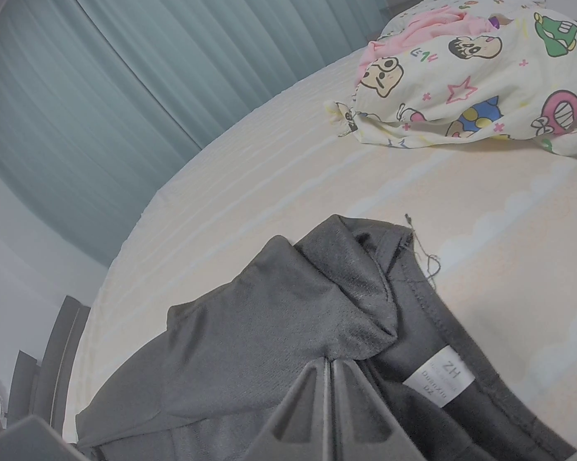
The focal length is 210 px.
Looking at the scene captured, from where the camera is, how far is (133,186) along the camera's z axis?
1.491 metres

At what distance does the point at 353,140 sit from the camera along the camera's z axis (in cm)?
24.2

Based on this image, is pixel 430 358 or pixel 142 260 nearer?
pixel 430 358

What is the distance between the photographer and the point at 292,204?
8.79 inches

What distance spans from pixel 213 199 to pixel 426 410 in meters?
0.403

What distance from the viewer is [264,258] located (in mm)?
160

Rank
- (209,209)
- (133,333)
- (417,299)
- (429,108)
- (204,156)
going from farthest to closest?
1. (204,156)
2. (209,209)
3. (133,333)
4. (429,108)
5. (417,299)

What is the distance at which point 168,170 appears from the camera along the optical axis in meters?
1.478

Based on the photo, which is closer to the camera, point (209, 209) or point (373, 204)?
point (373, 204)

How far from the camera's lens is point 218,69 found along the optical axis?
3.749ft

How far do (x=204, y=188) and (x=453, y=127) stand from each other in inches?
19.13

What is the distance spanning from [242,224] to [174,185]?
2.519 feet

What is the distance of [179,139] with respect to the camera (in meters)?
1.361

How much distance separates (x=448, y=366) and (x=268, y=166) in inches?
13.00

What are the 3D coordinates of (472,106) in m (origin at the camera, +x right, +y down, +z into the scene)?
(0.131, -0.098, 0.111)

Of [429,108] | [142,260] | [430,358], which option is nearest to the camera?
[430,358]

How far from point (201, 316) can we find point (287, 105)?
65.7cm

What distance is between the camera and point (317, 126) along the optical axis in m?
0.342

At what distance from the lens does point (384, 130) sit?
196mm

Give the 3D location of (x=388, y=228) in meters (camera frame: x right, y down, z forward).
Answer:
(0.058, -0.002, 0.117)

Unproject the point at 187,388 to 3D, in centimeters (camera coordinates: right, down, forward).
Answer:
(-8.0, 11.4, 13.1)

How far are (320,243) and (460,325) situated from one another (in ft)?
0.297

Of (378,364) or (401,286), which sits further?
(401,286)
